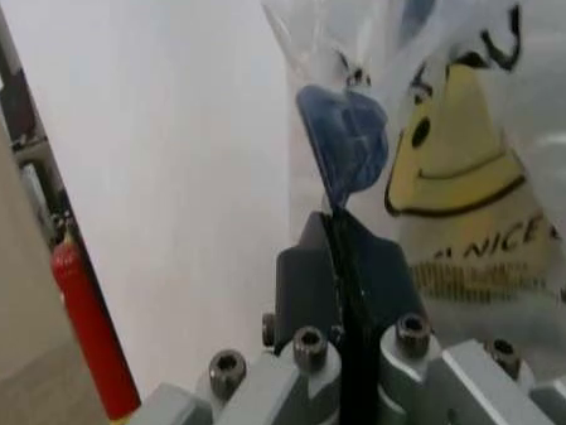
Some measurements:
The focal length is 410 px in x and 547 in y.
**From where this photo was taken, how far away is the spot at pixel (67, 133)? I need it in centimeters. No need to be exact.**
80 cm.

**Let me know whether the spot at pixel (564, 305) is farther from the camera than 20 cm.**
Yep.

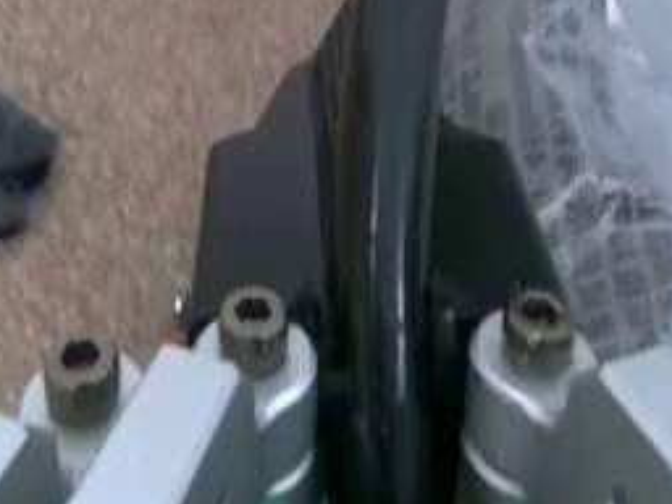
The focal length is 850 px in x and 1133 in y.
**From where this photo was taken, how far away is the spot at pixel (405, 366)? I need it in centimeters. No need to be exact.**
10 cm.

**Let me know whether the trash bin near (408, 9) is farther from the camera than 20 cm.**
Nope.

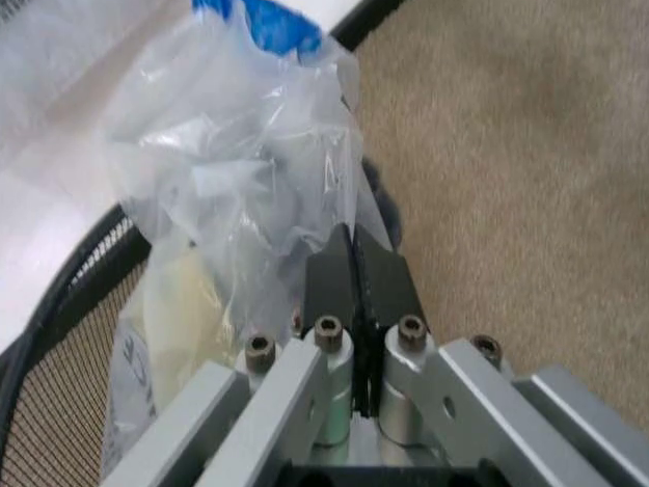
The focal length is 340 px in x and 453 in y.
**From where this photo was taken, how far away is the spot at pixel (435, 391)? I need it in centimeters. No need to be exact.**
8 cm.

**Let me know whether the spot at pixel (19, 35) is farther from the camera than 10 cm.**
Yep.

